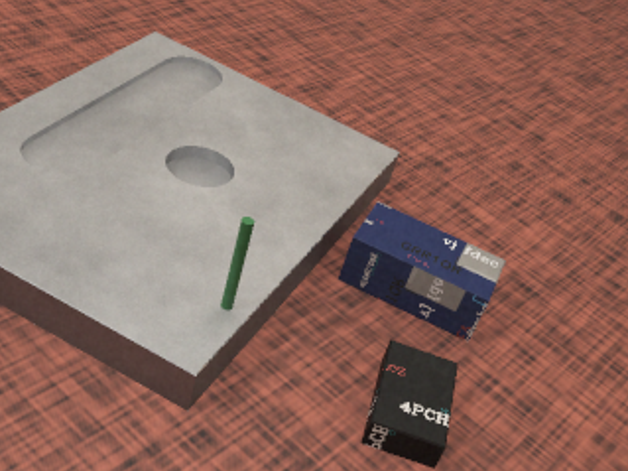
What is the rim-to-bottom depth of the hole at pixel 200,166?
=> Around 0.3 inches.
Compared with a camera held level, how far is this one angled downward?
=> Around 37°.
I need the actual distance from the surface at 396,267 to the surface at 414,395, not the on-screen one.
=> Around 2.9 inches.
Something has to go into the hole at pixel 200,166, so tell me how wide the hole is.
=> Around 1.4 inches.
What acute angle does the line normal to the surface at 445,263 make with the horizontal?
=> Around 90°.
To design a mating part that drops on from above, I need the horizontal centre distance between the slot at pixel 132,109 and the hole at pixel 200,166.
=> Around 2.2 inches.
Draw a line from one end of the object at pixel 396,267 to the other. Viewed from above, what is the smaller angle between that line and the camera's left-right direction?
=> Around 23°.
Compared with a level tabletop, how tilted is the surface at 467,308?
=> Around 90°.
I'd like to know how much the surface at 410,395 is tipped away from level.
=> Around 0°.
